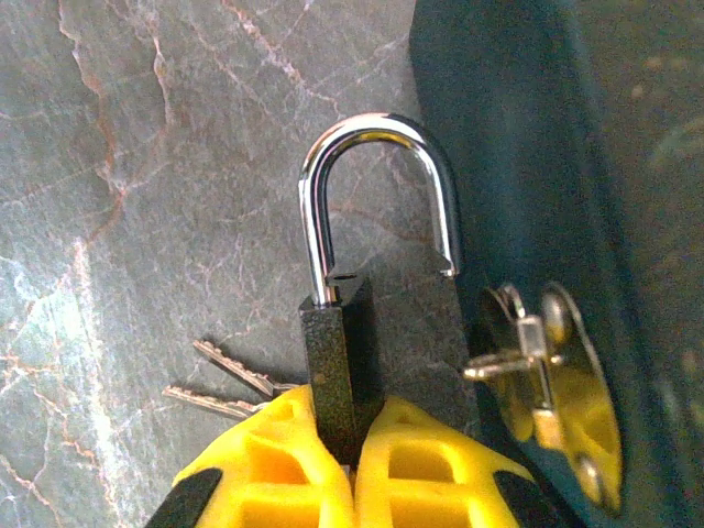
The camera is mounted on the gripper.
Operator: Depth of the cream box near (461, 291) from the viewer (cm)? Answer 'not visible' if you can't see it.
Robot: not visible
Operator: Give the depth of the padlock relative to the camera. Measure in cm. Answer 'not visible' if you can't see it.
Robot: 7.2cm
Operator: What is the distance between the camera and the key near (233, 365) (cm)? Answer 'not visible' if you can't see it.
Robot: 10.7cm
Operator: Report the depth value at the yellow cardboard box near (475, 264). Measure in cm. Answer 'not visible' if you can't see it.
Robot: not visible
